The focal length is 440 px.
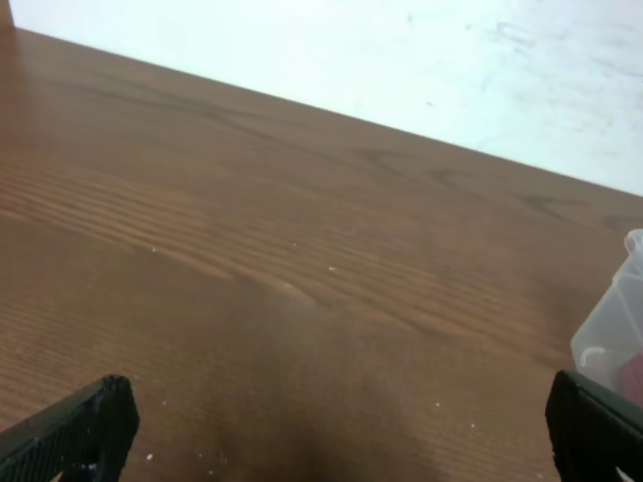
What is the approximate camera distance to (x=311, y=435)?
0.235 m

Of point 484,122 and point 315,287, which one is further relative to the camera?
point 484,122

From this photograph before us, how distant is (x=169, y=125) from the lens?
0.476 meters

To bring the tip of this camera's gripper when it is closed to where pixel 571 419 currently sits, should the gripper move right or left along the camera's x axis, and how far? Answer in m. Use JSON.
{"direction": "right", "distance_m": 0.041}

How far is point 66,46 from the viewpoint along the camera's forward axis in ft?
1.938

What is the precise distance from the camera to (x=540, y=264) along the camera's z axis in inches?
15.98

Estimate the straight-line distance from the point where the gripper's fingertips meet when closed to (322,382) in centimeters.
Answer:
17.5

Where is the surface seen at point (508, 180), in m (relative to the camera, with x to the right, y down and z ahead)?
(0.233, -0.076, 0.535)

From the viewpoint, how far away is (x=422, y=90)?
21.54 inches

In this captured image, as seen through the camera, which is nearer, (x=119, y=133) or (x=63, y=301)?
(x=63, y=301)

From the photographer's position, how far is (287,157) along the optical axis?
47.2cm

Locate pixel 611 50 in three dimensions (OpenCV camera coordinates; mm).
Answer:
(328, -216, 478)

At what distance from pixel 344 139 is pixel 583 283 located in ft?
0.992

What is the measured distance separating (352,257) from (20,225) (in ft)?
0.814

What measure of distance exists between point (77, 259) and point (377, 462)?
23.6 cm

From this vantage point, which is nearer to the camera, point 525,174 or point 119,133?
point 119,133

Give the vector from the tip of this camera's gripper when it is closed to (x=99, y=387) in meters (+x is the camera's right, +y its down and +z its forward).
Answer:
(-0.044, -0.006, -0.011)

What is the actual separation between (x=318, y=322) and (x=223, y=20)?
432 millimetres

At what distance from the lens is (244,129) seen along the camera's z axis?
50.3 centimetres

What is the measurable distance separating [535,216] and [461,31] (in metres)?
0.230

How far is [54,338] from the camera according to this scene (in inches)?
9.94

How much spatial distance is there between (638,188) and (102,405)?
676 millimetres

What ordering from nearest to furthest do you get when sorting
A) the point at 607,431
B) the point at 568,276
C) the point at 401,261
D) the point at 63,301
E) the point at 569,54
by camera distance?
the point at 607,431 < the point at 63,301 < the point at 401,261 < the point at 568,276 < the point at 569,54

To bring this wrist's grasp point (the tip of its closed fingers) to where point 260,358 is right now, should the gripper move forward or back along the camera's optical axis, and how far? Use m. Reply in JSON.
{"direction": "forward", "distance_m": 0.172}

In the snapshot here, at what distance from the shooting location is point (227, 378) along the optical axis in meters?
0.253

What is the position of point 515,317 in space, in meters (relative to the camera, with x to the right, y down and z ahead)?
(0.154, 0.061, 0.340)

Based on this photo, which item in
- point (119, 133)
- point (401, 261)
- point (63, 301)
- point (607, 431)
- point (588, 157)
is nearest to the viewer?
point (607, 431)
